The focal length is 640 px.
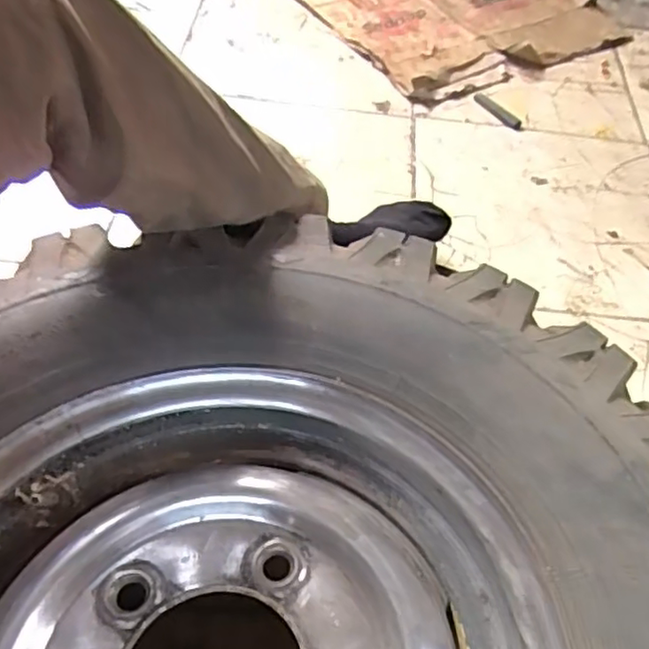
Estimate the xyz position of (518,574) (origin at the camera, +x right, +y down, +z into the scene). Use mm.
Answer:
(131, 169, 407)

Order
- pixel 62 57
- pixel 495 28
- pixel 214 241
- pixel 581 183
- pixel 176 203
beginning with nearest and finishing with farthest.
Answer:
pixel 62 57, pixel 176 203, pixel 214 241, pixel 581 183, pixel 495 28

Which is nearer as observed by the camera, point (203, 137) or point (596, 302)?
point (203, 137)

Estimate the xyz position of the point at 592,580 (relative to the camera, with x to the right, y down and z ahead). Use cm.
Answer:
(17.1, 16.3, 38.1)

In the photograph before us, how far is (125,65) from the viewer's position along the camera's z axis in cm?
44.6

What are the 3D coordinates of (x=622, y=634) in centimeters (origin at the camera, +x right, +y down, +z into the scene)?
(18.1, 18.8, 35.8)

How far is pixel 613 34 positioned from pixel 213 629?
110.9 cm

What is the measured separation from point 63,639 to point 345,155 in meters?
0.736

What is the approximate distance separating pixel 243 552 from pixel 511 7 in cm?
106.2

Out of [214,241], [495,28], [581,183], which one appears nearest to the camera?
[214,241]

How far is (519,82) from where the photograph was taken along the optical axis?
1.041m

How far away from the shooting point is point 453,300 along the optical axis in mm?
511

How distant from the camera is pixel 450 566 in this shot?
0.450m

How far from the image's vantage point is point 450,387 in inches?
18.47

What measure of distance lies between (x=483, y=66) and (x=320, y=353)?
0.748 metres

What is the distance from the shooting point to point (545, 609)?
1.269 ft

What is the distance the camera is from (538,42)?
107.0cm

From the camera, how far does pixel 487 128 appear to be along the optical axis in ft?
3.243

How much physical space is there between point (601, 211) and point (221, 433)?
64.1cm

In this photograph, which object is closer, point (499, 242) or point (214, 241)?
point (214, 241)

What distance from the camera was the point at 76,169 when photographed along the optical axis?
463 mm

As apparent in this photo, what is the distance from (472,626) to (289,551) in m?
0.139

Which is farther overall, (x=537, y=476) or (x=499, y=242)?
(x=499, y=242)
